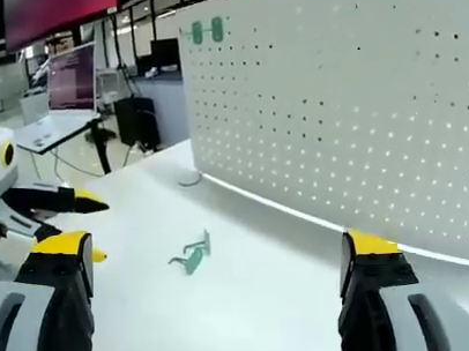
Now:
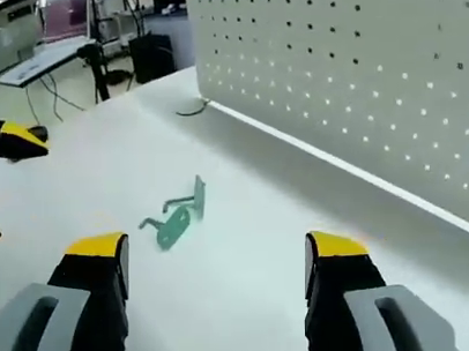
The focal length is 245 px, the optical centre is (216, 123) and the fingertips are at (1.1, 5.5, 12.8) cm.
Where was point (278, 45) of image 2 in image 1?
[257, 140]
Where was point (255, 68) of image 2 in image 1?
[242, 154]
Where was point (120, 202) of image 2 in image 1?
[146, 244]
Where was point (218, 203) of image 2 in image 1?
[220, 246]
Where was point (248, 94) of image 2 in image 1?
[236, 171]
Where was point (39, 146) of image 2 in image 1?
[105, 204]
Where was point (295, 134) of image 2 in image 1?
[275, 200]
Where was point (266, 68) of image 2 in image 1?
[251, 155]
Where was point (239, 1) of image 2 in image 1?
[228, 107]
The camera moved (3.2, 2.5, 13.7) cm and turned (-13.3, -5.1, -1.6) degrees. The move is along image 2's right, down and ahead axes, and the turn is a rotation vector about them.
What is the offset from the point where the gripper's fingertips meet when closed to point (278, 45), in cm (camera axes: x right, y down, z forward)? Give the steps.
Match in image 1: (257, 140)
Lens distortion: too large to triangulate
Depth by eye: about 26.2 cm
Right of the camera: about 7.1 cm
Down from the camera: about -8.8 cm
From the fingertips = (right, down, depth) - fingertips = (7.1, -8.8, 26.2) - (1.1, 5.5, 12.8) = (6.0, -14.3, 13.4) cm
Between the fingers? no
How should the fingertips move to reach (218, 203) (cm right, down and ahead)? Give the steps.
Match in image 1: (220, 246)
Lens distortion: too large to triangulate
Depth by eye: about 23.8 cm
Right of the camera: about 0.2 cm
Down from the camera: about 8.1 cm
From the fingertips = (right, down, depth) - fingertips = (0.2, 8.1, 23.8) - (1.1, 5.5, 12.8) = (-0.9, 2.6, 11.0) cm
Between the fingers? no
